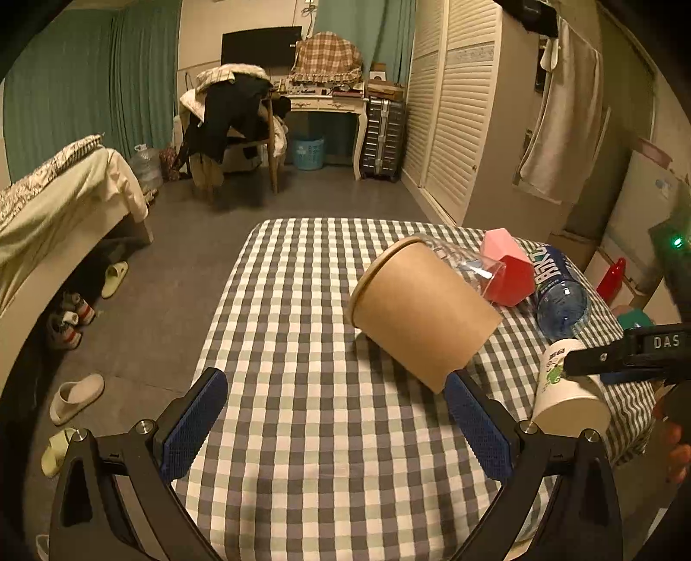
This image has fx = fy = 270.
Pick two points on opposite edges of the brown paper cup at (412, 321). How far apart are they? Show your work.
True span ≈ 7.3 cm
Opposite edges: (387, 352), (455, 271)
Apparent span = √((455 - 387)² + (352 - 271)²) = 106 px
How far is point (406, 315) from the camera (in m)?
0.163
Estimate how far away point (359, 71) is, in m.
1.686
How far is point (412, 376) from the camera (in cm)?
19.7
